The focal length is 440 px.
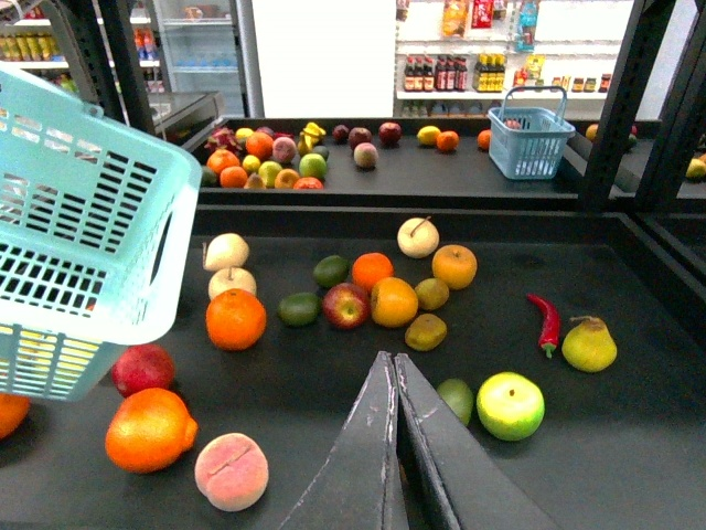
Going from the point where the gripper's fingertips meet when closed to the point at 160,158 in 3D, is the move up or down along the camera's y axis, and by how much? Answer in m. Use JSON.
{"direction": "up", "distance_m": 0.156}

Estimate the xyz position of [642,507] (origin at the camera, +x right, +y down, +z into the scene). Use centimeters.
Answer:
(33.3, 27.3, 50.0)

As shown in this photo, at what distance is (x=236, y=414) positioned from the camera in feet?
2.004

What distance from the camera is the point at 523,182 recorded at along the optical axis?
151.9 centimetres

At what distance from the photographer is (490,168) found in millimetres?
1623

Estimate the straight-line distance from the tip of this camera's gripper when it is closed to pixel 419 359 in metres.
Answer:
0.627

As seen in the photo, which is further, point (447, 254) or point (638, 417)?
point (447, 254)

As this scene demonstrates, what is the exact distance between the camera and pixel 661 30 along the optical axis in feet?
2.810

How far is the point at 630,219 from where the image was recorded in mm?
1005

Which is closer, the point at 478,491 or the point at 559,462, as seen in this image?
the point at 478,491

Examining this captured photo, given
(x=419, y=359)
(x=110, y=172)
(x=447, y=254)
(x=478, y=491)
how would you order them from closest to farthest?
(x=478, y=491), (x=110, y=172), (x=419, y=359), (x=447, y=254)

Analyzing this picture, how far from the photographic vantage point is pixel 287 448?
1.846ft

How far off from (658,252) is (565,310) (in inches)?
9.76

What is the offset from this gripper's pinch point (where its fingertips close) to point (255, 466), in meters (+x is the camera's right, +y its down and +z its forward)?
(-0.117, 0.197, 0.389)

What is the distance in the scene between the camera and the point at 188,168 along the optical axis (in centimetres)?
50.6

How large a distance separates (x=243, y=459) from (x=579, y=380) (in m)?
0.498

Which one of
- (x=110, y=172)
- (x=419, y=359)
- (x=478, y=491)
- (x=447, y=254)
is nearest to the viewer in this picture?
(x=478, y=491)

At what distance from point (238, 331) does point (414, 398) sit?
62.8cm

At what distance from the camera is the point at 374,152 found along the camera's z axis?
1611mm

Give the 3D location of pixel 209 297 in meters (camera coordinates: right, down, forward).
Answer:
(-0.277, 0.052, 0.844)

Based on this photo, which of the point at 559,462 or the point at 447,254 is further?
the point at 447,254

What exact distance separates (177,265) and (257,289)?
483 mm

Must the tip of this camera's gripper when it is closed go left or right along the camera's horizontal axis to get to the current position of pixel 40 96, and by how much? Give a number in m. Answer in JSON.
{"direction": "left", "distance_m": 0.335}

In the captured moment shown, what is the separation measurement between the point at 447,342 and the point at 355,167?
1.046 m

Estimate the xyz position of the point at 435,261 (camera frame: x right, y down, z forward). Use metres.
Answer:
(0.164, -0.018, 0.878)

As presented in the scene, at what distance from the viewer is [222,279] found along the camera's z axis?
0.771m

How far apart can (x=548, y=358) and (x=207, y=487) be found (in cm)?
53.2
